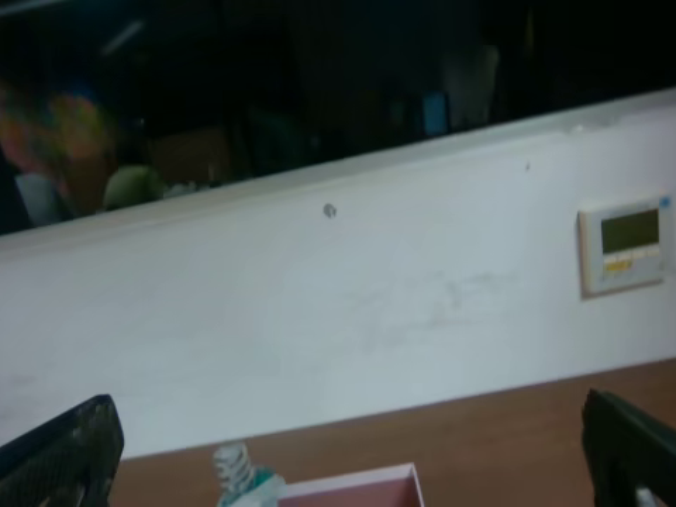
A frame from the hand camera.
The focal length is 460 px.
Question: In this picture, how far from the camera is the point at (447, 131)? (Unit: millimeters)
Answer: Depth: 646 millimeters.

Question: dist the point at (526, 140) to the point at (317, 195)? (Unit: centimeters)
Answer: Roughly 29.5 centimeters in a straight line.

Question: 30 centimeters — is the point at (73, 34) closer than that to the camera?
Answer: No.

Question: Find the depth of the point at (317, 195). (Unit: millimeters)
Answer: The point at (317, 195) sits about 637 millimeters away.

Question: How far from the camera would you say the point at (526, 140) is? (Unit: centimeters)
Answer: 62.1 centimeters.

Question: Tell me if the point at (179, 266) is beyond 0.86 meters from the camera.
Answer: No.

